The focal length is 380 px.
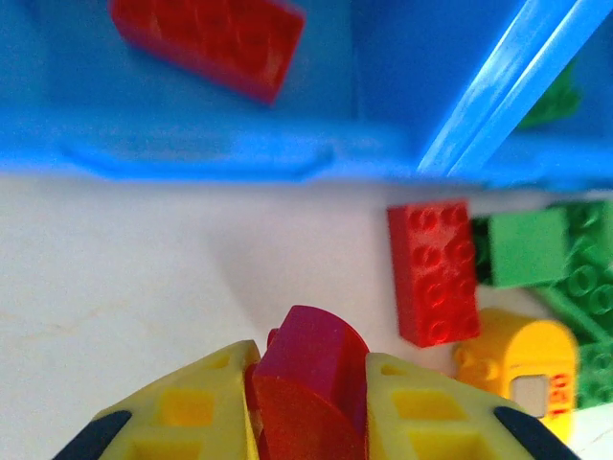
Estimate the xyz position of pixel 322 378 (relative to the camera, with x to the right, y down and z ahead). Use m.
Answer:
(0.003, 0.028, 0.071)

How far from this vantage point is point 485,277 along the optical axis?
0.543ft

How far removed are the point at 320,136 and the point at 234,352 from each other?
65 millimetres

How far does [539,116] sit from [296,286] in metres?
0.137

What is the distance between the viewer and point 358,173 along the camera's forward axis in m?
0.122

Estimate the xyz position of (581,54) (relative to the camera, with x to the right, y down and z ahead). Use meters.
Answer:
(0.150, -0.095, 0.203)

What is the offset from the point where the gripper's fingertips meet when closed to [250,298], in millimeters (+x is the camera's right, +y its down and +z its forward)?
(-26, -5, 71)

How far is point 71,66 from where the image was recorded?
0.479 feet

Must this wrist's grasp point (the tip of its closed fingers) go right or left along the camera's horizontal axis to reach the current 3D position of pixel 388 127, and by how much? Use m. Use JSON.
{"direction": "right", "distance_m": 0.024}

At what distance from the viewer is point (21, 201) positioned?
144 mm

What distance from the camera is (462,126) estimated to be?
0.105 meters

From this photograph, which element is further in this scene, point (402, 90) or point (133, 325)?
point (133, 325)

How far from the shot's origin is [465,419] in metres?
0.061

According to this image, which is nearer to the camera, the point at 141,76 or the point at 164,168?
the point at 164,168

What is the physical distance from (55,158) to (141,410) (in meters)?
0.071

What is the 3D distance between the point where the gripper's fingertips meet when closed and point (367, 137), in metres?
0.069

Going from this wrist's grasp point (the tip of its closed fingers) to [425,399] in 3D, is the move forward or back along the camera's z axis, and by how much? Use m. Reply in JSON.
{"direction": "back", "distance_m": 0.023}

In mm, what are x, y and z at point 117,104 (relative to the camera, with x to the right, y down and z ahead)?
(-76, -50, 150)

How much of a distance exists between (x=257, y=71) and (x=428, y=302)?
0.117 meters

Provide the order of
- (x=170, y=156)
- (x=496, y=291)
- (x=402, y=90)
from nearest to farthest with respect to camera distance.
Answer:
(x=170, y=156), (x=402, y=90), (x=496, y=291)

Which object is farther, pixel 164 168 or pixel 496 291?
pixel 496 291

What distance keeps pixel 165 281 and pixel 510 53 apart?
0.142 meters

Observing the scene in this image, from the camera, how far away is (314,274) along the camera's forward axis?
0.563 feet

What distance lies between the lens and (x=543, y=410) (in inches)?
6.38

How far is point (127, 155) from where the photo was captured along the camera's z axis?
101 mm

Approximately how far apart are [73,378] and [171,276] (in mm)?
54

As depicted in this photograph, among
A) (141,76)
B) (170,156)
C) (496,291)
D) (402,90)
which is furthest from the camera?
(496,291)
